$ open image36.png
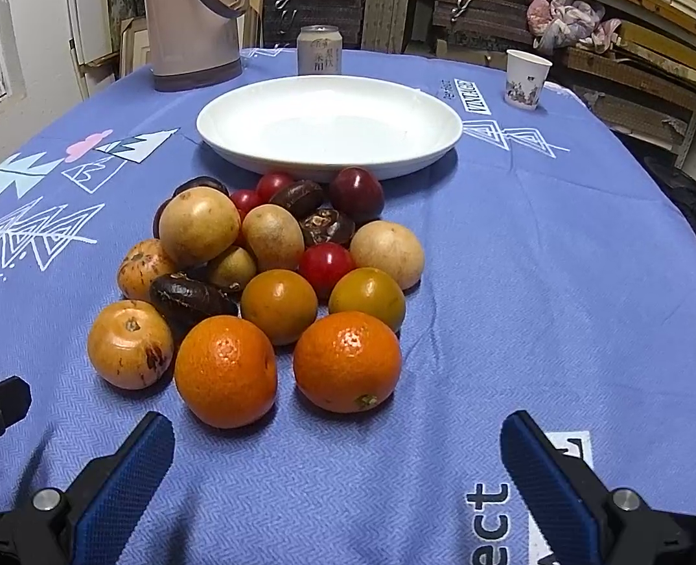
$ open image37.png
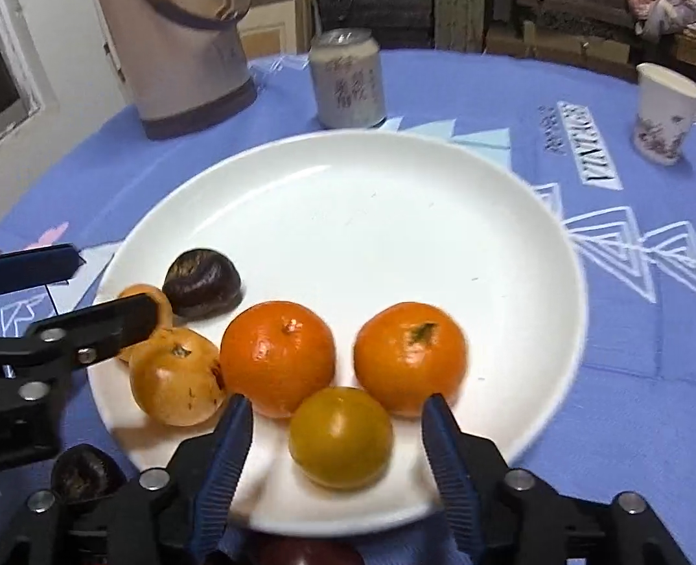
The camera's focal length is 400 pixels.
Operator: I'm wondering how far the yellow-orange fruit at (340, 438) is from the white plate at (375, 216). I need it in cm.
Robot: around 16.2 cm
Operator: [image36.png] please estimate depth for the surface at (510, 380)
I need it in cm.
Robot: around 18.9 cm
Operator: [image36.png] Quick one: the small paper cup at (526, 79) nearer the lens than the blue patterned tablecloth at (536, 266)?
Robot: no
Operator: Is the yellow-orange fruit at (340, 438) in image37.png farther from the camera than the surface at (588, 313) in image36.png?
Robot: no
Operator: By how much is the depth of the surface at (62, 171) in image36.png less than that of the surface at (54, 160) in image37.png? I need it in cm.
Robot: 71.4 cm
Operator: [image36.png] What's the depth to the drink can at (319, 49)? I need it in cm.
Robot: around 49.2 cm
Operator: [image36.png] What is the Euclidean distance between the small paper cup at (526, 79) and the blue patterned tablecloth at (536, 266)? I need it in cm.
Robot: around 40.4 cm
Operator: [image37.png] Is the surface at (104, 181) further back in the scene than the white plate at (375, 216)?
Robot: yes
